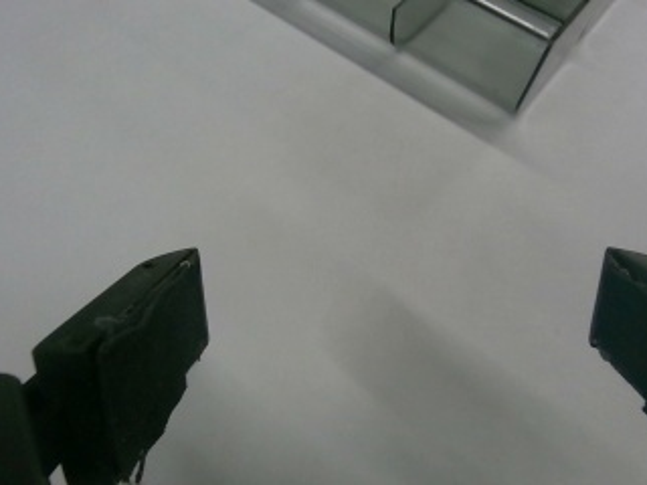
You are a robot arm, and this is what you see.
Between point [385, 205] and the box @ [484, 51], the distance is 9.2 cm.
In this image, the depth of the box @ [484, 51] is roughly 19.3 cm.
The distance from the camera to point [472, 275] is 15.1 cm.
